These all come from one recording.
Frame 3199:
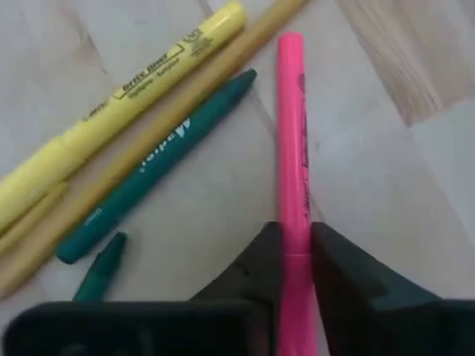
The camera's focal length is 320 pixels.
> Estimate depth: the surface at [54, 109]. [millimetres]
Roughly 107 mm.
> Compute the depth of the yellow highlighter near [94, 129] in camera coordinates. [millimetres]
Roughly 102 mm.
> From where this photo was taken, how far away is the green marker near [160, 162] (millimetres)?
Roughly 103 mm.
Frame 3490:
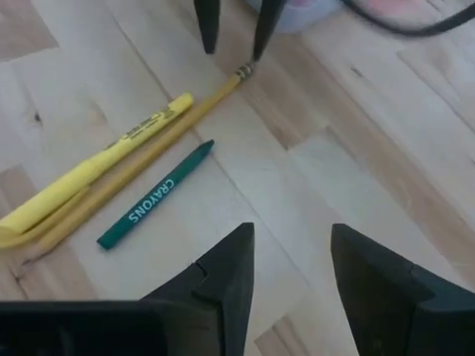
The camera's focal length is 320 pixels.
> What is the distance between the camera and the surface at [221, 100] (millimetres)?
Roughly 229 mm.
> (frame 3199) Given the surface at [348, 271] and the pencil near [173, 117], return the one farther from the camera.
The pencil near [173, 117].
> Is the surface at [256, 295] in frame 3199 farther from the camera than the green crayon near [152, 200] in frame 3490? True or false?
False.
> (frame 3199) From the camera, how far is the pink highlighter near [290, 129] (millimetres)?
Roughly 102 mm.
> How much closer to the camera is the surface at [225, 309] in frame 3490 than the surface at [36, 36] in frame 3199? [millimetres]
47 mm.
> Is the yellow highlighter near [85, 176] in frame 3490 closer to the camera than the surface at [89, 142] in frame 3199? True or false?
False.
